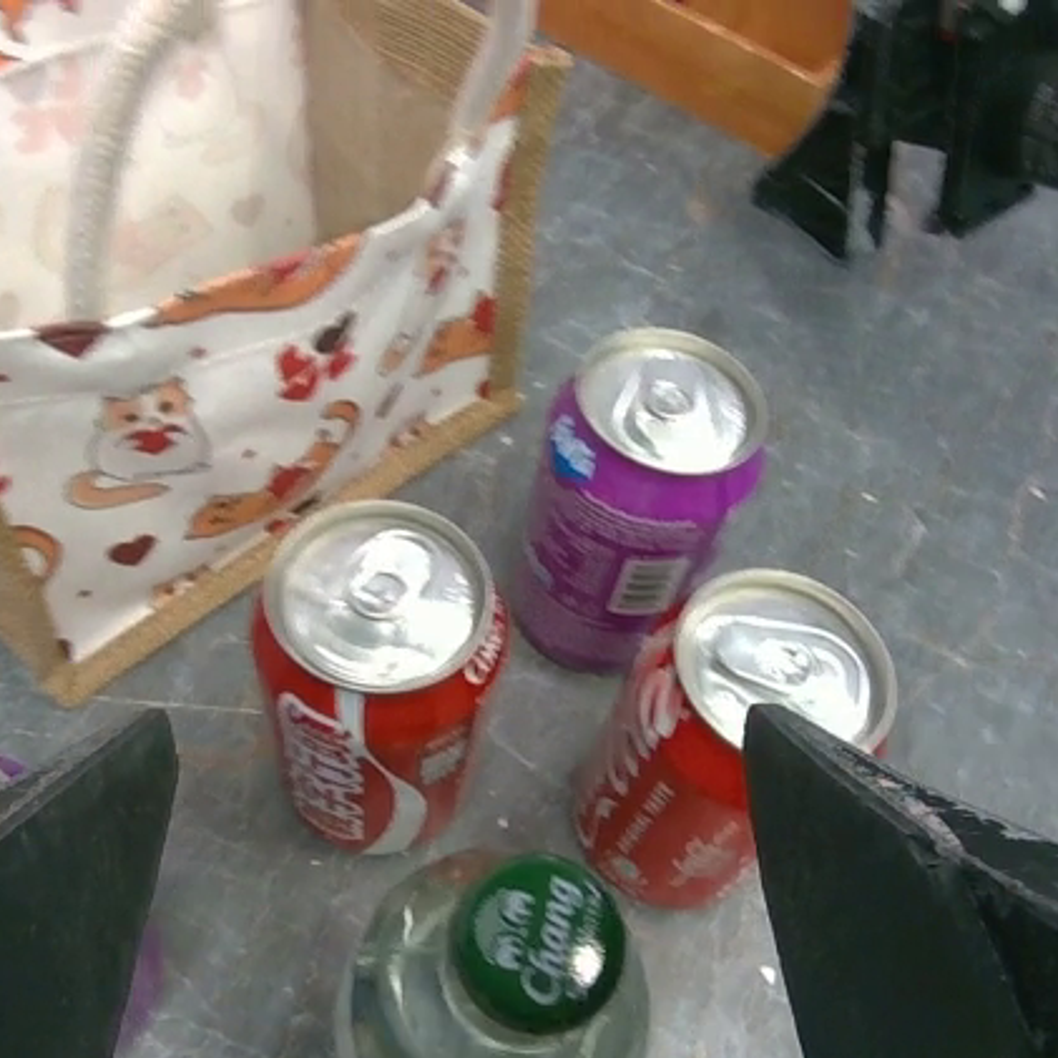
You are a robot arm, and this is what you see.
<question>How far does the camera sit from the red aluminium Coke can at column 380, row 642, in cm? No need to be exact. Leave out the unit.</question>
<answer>23</answer>
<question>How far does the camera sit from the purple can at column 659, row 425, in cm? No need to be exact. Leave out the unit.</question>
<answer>28</answer>
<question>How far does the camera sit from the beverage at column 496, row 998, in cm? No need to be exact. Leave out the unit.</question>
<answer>14</answer>
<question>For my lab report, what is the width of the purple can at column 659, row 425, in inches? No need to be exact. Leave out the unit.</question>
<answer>2</answer>
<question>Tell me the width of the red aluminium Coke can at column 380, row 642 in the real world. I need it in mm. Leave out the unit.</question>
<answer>59</answer>
